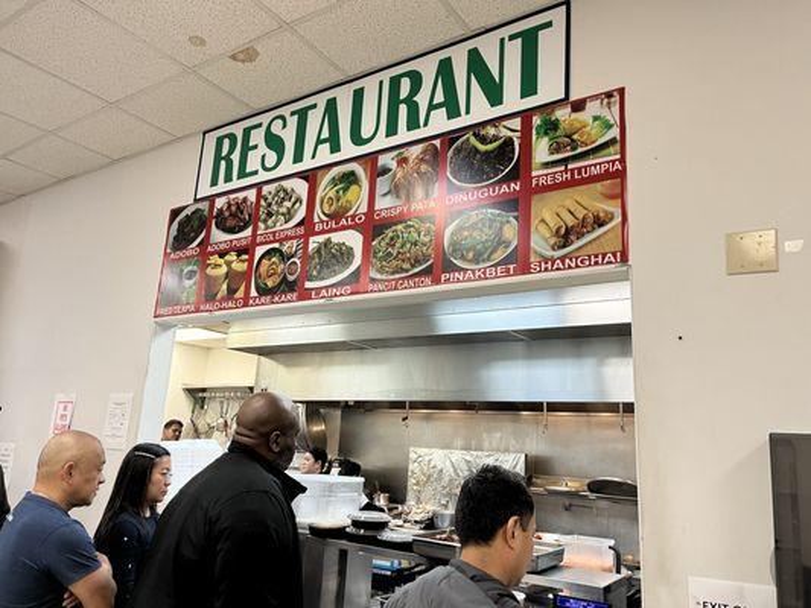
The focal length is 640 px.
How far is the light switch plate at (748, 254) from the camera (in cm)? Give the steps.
Endpoints: (725, 252), (778, 252)
Actual size ~ 14.1 cm
Size in pixels = 778 - 725 = 53 px
Depth = focal length * actual size / size in pixels = 640 * 14.1 / 53 = 170.3 cm
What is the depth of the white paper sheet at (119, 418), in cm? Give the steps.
Endpoints: (120, 392), (112, 449)
Actual size ~ 27.9 cm
Size in pixels = sqrt((120 - 112)**2 + (449 - 392)**2) = 58 px
Depth = focal length * actual size / size in pixels = 640 * 27.9 / 58 = 307.9 cm
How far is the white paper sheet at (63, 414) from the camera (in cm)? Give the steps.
Endpoints: (64, 393), (58, 433)
Actual size ~ 21.3 cm
Size in pixels = sqrt((64 - 58)**2 + (433 - 393)**2) = 40 px
Depth = focal length * actual size / size in pixels = 640 * 21.3 / 40 = 340.8 cm
